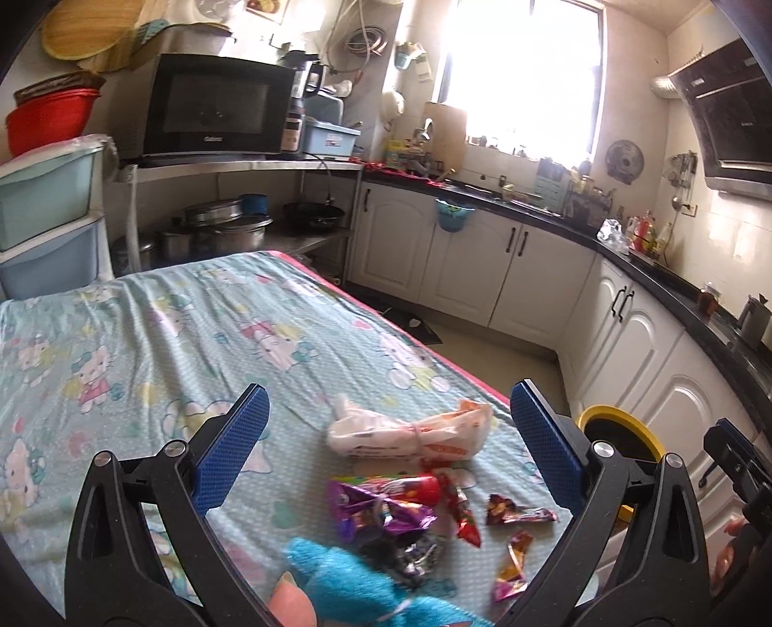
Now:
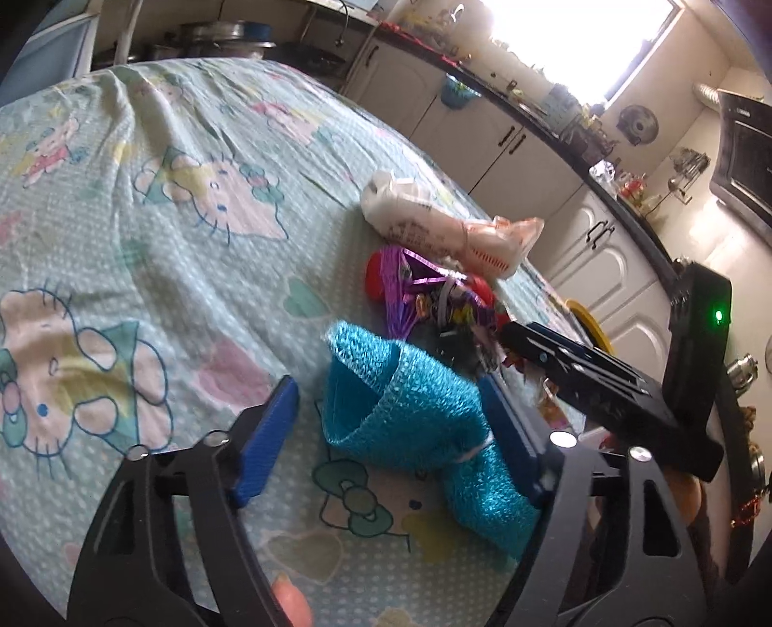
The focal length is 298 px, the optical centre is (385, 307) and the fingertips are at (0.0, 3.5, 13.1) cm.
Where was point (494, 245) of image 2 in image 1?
[447, 439]
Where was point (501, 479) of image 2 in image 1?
out of view
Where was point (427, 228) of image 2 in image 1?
[377, 447]
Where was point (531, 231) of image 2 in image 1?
[483, 416]
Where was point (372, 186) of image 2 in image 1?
[334, 414]
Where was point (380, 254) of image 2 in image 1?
[332, 482]
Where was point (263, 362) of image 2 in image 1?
[257, 557]
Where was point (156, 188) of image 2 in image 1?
[177, 432]
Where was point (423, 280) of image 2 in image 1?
[357, 503]
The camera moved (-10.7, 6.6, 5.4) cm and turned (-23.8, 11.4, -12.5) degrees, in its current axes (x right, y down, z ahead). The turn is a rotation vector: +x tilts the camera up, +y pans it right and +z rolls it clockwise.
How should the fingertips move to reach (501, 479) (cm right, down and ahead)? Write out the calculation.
In image 1: out of view, so can't triangulate
Depth by eye ≈ 11.5 cm
Right of the camera ≈ 5.4 cm
Down from the camera ≈ 8.1 cm
Offset = (right, down, depth) - fingertips = (5.4, 8.1, 11.5) - (0.0, 3.5, 13.1) = (5.4, 4.6, -1.6) cm
Would closing now pinch that exact spot? no
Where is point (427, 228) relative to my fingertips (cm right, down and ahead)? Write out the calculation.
In image 1: (377, 447)
Lens distortion: small
Without the rotation = (377, 447) rotated by (23.8, -11.4, 12.5) degrees = (304, 306)
Disparity in x = 304 - 427 = -123 px
Pixels from centre = 304 - 385 = -81 px
Depth = (focal length * move right - pixels from centre * move ahead) / disparity = (298 * (-10.7) - (-81) * 5.4) / (-123) = (-3188.6 - (-437.4)) / (-123) = -2751.2 / (-123) = 22.4 cm
Right of the camera ≈ 3.2 cm
Down from the camera ≈ -6.1 cm
Offset = (right, down, depth) - fingertips = (3.2, -6.1, 22.4) - (0.0, 3.5, 13.1) = (3.2, -9.6, 9.3) cm
Would closing now pinch that exact spot? no
